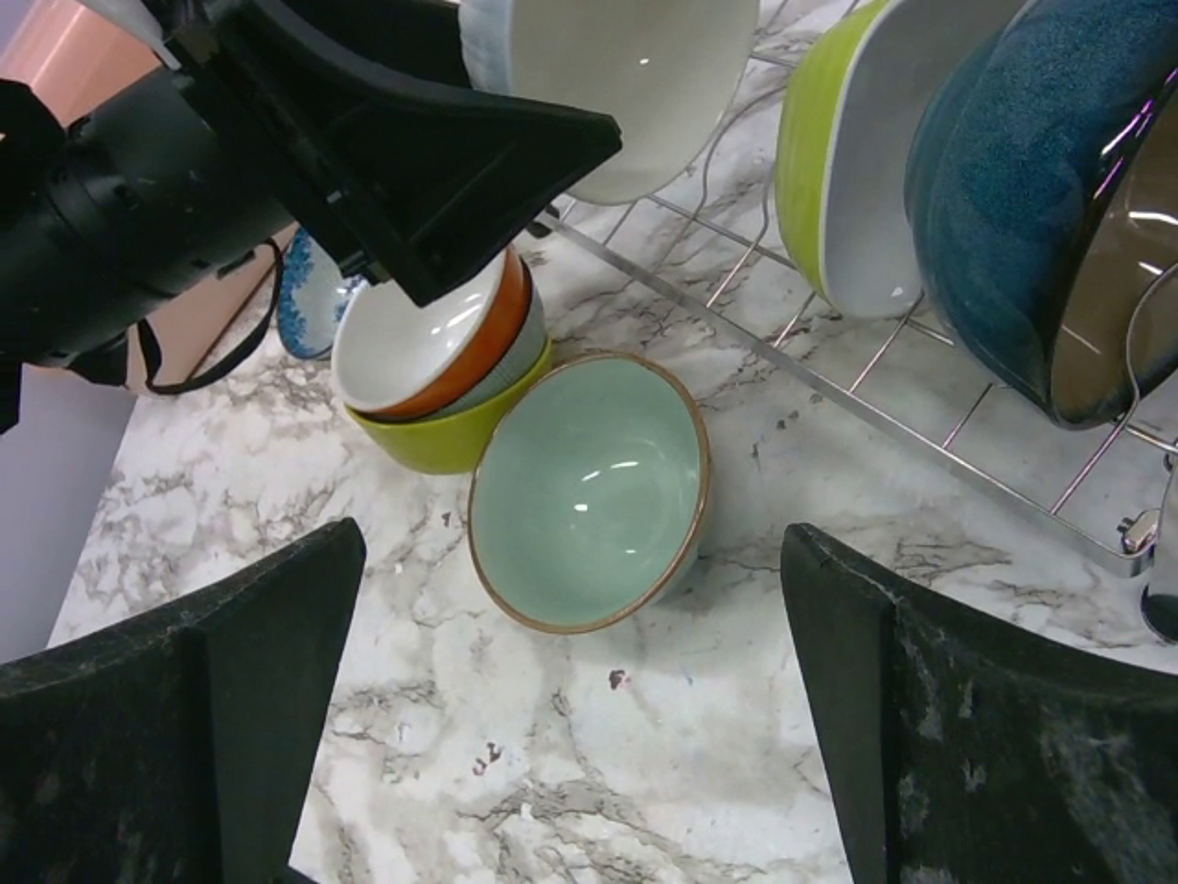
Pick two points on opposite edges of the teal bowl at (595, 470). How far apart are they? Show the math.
True size ~ 11.8 cm
Edges: (589, 356), (589, 630)
Apparent size = 630 - 356 = 274 px
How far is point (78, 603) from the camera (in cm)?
68.7
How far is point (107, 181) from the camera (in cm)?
20.7
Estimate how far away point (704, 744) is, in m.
0.298
